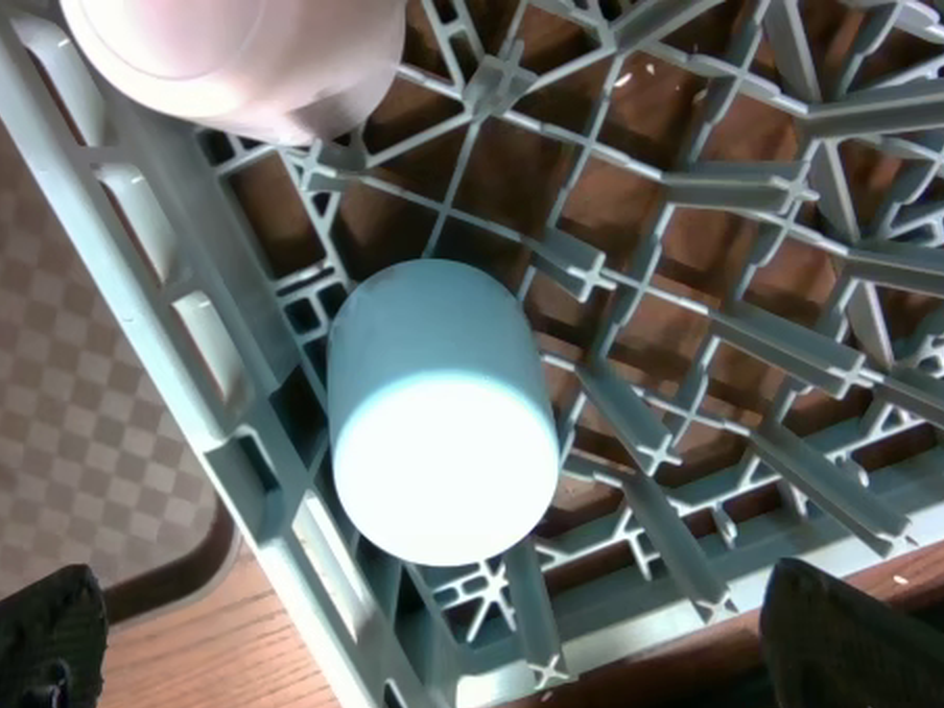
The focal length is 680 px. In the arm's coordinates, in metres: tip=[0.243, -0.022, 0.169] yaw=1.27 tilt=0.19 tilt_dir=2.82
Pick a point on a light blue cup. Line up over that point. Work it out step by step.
Light blue cup: at (441, 414)
Where the gripper would land: (418, 443)
Error right in the image ≈ 0.006 m
Error up in the image ≈ 0.007 m
Image right, in the arm's axes = (cos(yaw), sin(yaw)) = (cos(1.27), sin(1.27)) = (0.296, 0.955)
Image up, in the arm's axes = (-sin(yaw), cos(yaw)) = (-0.955, 0.296)
Move = error right × image right + error up × image up = 0.006 × (0.296, 0.955) + 0.007 × (-0.955, 0.296) = (-0.005, 0.008) m
New position = tip + move = (0.243, -0.022) + (-0.005, 0.008) = (0.238, -0.014) m
Distance to move = √((-0.005)² + 0.008²) = 0.009 m
Lined up before the move (within 0.02 m)? 0.009 < 0.02, so yes
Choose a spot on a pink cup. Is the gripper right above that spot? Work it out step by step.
Pink cup: at (237, 51)
Where the gripper would land: (418, 443)
Error right in the image ≈ -0.039 m
Error up in the image ≈ 0.088 m
Image right, in the arm's axes = (cos(yaw), sin(yaw)) = (cos(1.27), sin(1.27)) = (0.296, 0.955)
Image up, in the arm's axes = (-sin(yaw), cos(yaw)) = (-0.955, 0.296)
Move = error right × image right + error up × image up = -0.039 × (0.296, 0.955) + 0.088 × (-0.955, 0.296) = (-0.096, -0.011) m
New position = tip + move = (0.243, -0.022) + (-0.096, -0.011) = (0.147, -0.033) m
Distance to move = √((-0.096)² + (-0.011)²) = 0.097 m
Lined up (within 0.02 m)? 0.097 ≥ 0.02, so no
